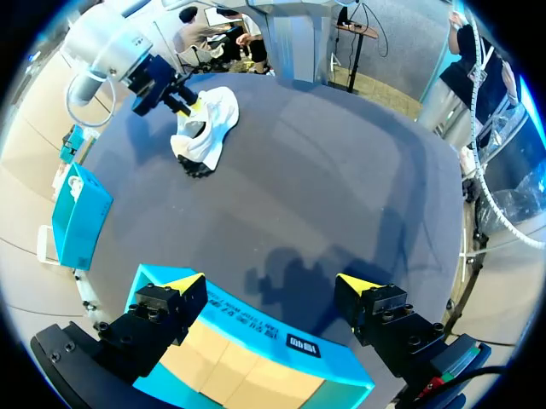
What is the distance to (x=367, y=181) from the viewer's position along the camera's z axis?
352 mm

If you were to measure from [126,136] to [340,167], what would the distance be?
2.716ft

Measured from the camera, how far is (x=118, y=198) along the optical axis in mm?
434

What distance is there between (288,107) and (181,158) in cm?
31.6

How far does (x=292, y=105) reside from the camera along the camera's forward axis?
451 mm

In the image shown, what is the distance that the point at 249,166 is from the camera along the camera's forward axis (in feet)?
1.302

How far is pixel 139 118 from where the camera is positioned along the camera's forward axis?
57.6 centimetres

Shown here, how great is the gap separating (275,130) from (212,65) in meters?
2.319

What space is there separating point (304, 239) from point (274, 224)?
64 mm

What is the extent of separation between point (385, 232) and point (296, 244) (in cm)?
18.6

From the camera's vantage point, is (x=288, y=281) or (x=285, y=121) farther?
(x=285, y=121)

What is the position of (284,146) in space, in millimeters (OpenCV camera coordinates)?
(31, -147, 405)

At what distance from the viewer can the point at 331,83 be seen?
155.5 centimetres

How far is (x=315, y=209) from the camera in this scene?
1.138 ft

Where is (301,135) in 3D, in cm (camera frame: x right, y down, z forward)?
(7.3, -17.7, 40.9)

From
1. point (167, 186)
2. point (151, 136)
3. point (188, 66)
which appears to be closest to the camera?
point (167, 186)

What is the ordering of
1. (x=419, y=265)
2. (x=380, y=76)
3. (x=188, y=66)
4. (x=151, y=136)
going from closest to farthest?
1. (x=419, y=265)
2. (x=151, y=136)
3. (x=380, y=76)
4. (x=188, y=66)

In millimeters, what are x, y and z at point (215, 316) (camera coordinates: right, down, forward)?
(-72, 140, 196)

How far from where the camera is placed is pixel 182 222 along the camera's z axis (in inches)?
14.67

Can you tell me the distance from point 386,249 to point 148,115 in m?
0.939

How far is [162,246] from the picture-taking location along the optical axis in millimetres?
360

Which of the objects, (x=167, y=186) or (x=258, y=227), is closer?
(x=258, y=227)
